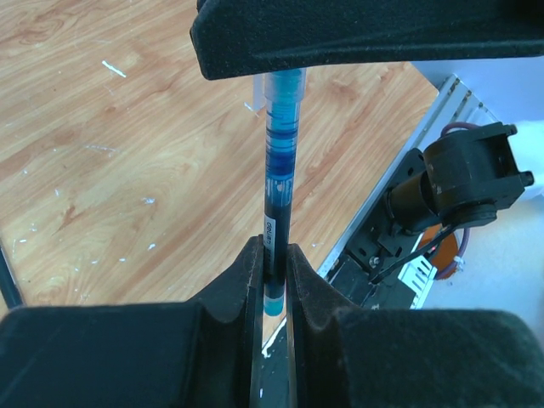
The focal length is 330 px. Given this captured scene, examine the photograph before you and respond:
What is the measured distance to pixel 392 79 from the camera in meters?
0.502

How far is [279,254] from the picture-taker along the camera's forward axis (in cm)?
12.7

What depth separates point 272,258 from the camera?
127 mm

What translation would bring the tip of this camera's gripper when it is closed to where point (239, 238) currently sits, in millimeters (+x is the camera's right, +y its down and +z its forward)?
(-37, 12, 180)

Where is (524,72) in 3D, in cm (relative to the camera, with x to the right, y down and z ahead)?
(38.6, -21.0, 51.1)

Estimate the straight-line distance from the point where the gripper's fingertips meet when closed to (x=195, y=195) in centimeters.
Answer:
19.5

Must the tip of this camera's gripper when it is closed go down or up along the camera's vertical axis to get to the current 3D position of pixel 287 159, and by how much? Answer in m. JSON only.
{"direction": "up", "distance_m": 0.033}

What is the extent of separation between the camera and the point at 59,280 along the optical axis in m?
0.261

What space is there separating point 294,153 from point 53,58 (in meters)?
0.328

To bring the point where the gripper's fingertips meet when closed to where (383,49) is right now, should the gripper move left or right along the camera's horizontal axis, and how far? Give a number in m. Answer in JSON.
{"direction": "right", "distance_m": 0.024}

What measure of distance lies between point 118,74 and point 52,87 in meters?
0.061

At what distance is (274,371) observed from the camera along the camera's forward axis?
0.303 m

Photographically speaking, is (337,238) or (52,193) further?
(337,238)

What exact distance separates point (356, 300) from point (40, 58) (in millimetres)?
394

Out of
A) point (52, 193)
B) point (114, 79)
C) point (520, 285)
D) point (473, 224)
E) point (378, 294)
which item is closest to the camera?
point (52, 193)

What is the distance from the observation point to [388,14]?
0.070 m

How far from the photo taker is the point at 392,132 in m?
0.465

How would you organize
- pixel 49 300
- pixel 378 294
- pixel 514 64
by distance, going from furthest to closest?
pixel 514 64 → pixel 378 294 → pixel 49 300

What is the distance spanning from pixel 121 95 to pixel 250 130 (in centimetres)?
13.5

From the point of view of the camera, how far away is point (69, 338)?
0.032m

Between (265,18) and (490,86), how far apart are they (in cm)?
62.4

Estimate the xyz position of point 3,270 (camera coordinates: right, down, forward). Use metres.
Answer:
(-0.202, 0.047, 0.243)

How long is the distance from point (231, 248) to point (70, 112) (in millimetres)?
196

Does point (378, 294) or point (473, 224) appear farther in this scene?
point (378, 294)

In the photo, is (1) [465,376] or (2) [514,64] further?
(2) [514,64]

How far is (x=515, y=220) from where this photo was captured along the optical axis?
0.511m

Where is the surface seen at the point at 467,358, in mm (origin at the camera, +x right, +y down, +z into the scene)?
(18, 14, 30)
